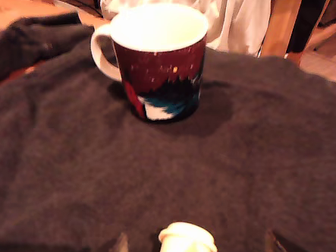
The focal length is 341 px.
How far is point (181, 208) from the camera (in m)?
0.25
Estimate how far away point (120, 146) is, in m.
0.29
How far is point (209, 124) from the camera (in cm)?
31.3
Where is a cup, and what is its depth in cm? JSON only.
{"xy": [156, 58], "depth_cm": 26.4}
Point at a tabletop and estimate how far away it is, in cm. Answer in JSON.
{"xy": [330, 165], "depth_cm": 27.8}
